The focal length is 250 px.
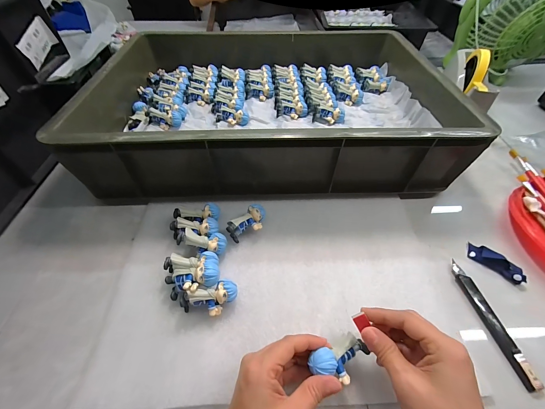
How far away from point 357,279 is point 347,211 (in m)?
0.117

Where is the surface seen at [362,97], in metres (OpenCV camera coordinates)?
(0.193, -0.230, 0.539)

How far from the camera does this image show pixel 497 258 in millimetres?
334

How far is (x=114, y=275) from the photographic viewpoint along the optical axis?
0.330 meters

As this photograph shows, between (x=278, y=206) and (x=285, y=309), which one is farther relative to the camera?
(x=278, y=206)

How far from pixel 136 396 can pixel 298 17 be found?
1.166 m

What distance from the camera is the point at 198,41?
0.582 meters

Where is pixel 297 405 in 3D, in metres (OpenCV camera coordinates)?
(0.020, 0.164, 0.206)

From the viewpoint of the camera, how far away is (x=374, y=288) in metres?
0.319

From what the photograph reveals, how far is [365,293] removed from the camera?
315 mm

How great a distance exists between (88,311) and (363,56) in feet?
2.403

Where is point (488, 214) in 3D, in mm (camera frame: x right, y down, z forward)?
(339, 15, 396)

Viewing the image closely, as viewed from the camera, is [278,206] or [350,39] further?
[350,39]

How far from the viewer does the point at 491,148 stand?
502mm

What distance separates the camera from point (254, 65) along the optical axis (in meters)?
0.624

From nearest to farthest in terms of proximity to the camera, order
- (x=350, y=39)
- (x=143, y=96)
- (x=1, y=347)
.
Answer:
(x=1, y=347), (x=143, y=96), (x=350, y=39)

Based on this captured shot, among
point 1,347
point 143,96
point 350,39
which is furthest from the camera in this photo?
point 350,39

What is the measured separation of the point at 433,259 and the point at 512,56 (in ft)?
2.004

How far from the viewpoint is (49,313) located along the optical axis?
0.308 m

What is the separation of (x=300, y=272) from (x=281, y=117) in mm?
323

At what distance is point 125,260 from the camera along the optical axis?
34.5 centimetres

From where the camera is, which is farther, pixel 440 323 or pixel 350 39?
pixel 350 39
